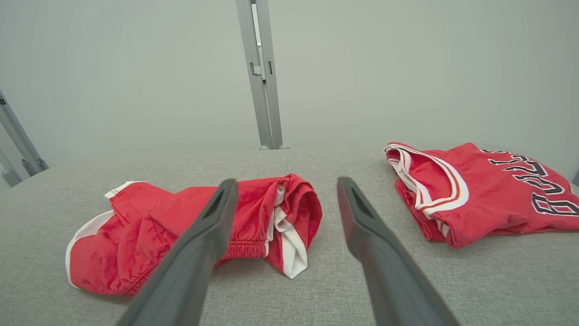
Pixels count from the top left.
[request] distance from camera to the red shorts @ (137, 239)? Report lengths in millimeters.
[reply] 239 millimetres
[request] distance from camera to the point at (29, 38)? Report lengths in millimeters.
[reply] 729 millimetres
[request] distance from camera to the point at (506, 253)? Report lengths in millimeters.
[reply] 247 millimetres
[request] distance from camera to the point at (255, 55)? Report lengths in millimeters.
[reply] 700 millimetres
[request] distance from camera to the point at (308, 254)? Report lengths in millimeters.
[reply] 265 millimetres
